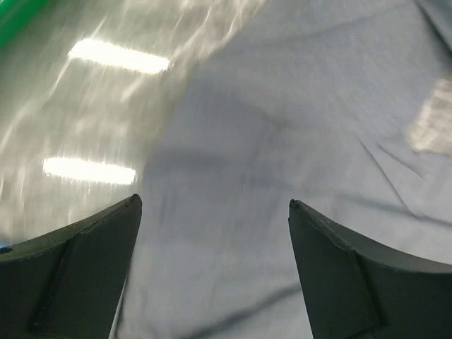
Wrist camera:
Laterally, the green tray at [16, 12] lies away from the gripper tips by 12.1 cm left.
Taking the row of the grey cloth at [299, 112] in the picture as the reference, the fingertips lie below it.
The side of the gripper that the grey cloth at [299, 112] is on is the right.
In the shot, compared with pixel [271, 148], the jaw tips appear lower.
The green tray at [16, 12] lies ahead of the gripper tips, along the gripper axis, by 9.6 cm.
